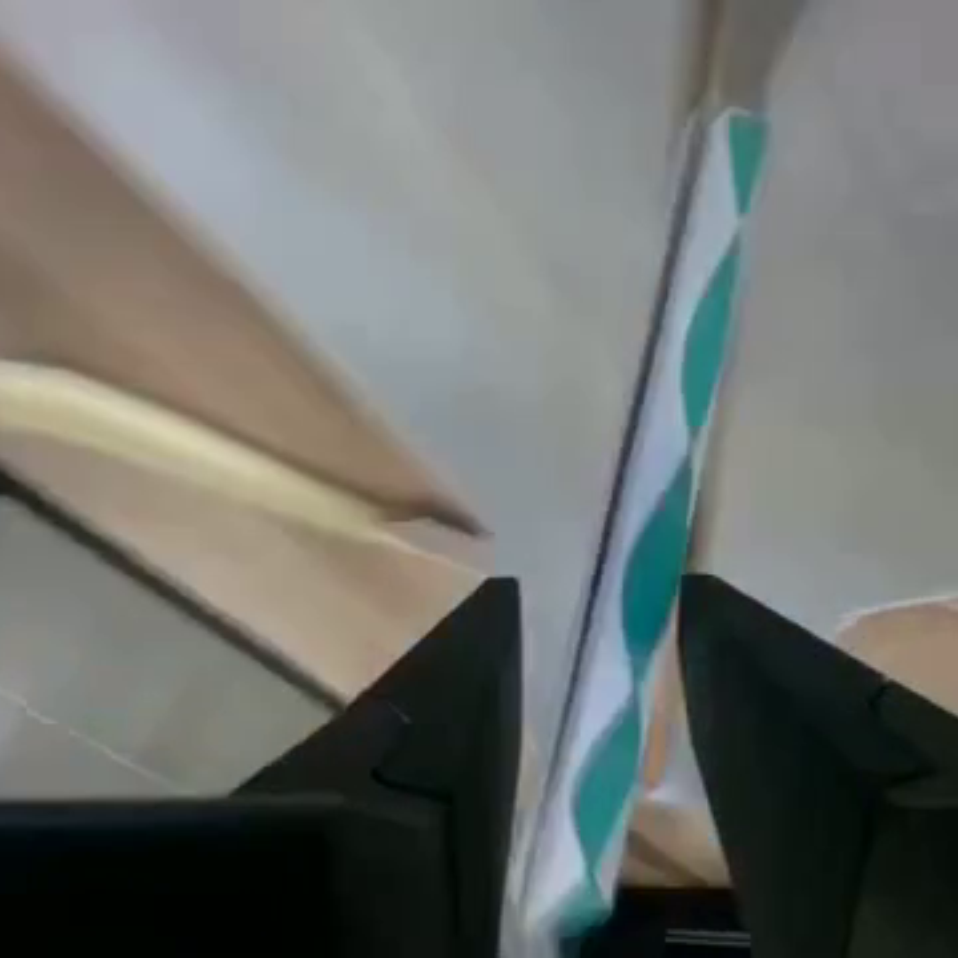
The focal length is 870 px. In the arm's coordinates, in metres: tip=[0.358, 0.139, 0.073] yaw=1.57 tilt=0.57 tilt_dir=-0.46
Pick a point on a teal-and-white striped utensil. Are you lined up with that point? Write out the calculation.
Teal-and-white striped utensil: at (650, 480)
Spot straight below the gripper: (618, 621)
Error right in the image ≈ 0.000 m
Error up in the image ≈ 0.015 m
Image right, in the arm's axes = (cos(yaw), sin(yaw)) = (cos(1.57), sin(1.57)) = (0.001, 1.000)
Image up, in the arm's axes = (-sin(yaw), cos(yaw)) = (-1.000, 0.001)
Move = error right · image right + error up · image up = 0.000 · (0.001, 1.000) + 0.015 · (-1.000, 0.001) = (-0.015, 0.000) m
New position = tip + move = (0.358, 0.139) + (-0.015, 0.000) = (0.343, 0.139) m
Distance to move = √((-0.015)² + 0.000²) = 0.015 m
Lined up (within 0.02 m)? 0.015 < 0.02, so yes
